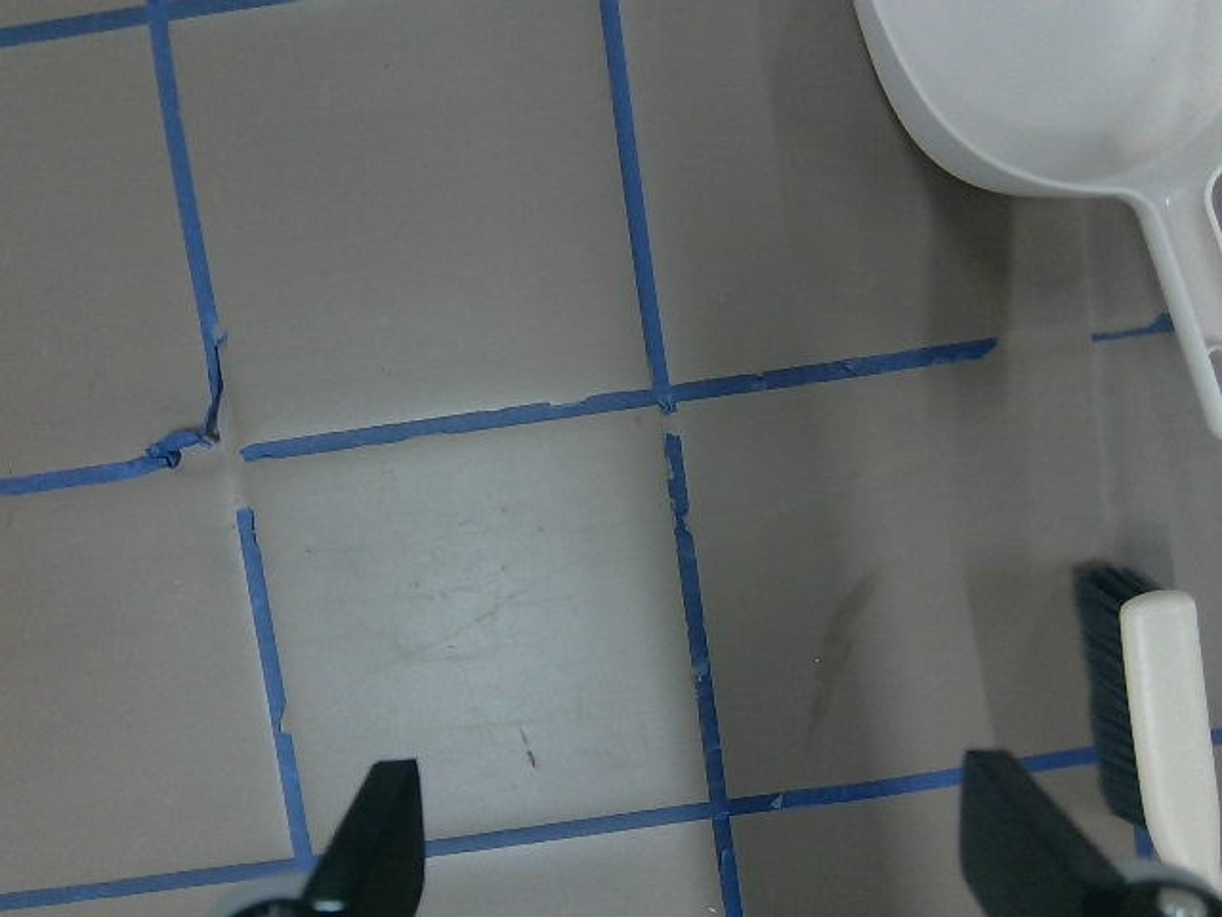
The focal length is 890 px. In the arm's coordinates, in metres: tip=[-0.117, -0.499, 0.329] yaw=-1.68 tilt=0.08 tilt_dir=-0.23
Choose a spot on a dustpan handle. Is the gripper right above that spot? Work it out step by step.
Dustpan handle: pixel (1177, 214)
Going straight down, the gripper lands at: (638, 545)
Error right in the picture ≈ 0.252 m
Error up in the picture ≈ 0.160 m
Picture right, in the arm's axes = (cos(yaw), sin(yaw)) = (cos(-1.68), sin(-1.68)) = (-0.109, -0.994)
Picture up, in the arm's axes = (-sin(yaw), cos(yaw)) = (0.994, -0.109)
Move = error right × picture right + error up × picture up = 0.252 × (-0.109, -0.994) + 0.160 × (0.994, -0.109) = (0.132, -0.268) m
New position = tip + move = (-0.117, -0.499) + (0.132, -0.268) = (0.015, -0.767) m
Length of the move = √(0.132² + (-0.268)²) = 0.299 m
Lined up (within 0.02 m)? 0.299 ≥ 0.02, so no
